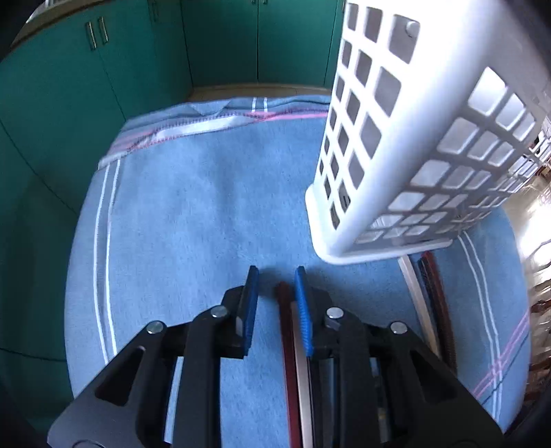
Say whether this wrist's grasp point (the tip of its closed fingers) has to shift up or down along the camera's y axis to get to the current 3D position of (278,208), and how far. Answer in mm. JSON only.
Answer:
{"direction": "up", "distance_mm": 42}

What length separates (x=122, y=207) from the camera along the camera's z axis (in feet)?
0.461

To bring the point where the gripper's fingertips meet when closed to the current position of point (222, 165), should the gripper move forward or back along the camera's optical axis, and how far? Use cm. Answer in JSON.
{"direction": "forward", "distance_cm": 3.3}

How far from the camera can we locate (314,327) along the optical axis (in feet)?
0.236

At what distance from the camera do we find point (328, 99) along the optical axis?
8.64 inches

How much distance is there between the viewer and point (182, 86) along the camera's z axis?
3.043 ft

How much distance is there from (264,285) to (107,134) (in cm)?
65.3

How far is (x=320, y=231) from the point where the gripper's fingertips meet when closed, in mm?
39

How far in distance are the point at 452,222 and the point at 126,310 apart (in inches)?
8.51

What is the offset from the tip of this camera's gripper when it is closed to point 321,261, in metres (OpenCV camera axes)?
(0.029, -0.008, 0.000)

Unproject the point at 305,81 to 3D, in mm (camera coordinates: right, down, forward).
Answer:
(185, -869, 1135)

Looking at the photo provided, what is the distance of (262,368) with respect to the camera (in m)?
0.097

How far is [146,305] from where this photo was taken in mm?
108

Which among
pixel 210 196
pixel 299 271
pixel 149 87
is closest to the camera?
pixel 299 271

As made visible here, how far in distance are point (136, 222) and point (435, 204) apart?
7.33 inches

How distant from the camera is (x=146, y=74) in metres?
0.567

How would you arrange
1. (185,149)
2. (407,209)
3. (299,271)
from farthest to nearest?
(185,149) → (299,271) → (407,209)

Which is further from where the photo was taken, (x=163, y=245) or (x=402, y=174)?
(x=163, y=245)

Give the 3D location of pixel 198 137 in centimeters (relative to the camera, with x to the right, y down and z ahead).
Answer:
(-7.3, -7.7, 18.0)

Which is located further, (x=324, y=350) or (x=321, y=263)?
(x=321, y=263)

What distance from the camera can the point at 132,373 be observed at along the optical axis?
41 mm

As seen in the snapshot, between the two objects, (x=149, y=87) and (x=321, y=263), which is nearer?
(x=321, y=263)

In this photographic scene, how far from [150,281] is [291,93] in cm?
130.8

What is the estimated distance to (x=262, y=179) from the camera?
0.160 meters

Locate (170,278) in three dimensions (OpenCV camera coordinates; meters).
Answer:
(-0.067, 0.038, 0.119)

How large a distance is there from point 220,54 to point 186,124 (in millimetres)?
1148

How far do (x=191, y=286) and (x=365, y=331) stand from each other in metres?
0.100
